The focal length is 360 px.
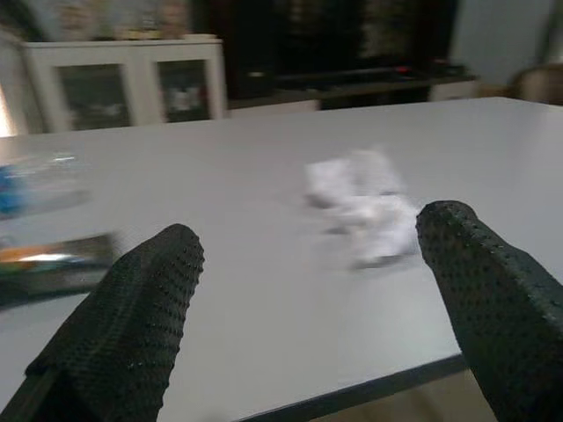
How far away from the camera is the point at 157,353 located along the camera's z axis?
2.75 inches

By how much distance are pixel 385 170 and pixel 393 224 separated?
0.073m

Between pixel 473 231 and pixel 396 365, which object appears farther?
pixel 396 365

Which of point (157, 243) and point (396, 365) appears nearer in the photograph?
point (157, 243)

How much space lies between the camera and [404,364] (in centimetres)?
18.5

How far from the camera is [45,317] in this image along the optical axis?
0.725 ft

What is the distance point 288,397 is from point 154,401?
0.386ft

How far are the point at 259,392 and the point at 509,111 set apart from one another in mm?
832

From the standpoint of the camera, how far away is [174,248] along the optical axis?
0.081 m

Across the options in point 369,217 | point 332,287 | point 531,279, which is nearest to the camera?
point 531,279

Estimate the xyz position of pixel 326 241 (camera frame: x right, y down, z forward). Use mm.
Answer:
(34, 26, 291)

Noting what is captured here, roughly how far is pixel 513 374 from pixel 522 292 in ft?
0.049

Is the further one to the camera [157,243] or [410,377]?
[410,377]

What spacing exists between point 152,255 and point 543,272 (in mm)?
74

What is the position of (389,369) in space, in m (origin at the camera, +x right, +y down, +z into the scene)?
(0.053, 0.082, 0.183)

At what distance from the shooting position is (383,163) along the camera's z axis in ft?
1.197

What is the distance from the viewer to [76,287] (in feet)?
0.801

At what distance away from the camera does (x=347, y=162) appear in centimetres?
37.8

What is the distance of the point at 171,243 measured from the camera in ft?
0.271

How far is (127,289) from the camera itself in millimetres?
65

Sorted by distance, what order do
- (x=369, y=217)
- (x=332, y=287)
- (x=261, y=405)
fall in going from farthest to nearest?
(x=369, y=217) > (x=332, y=287) > (x=261, y=405)

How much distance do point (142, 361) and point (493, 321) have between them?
66 mm

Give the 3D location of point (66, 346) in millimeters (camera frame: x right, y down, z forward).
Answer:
(-35, 22, 57)
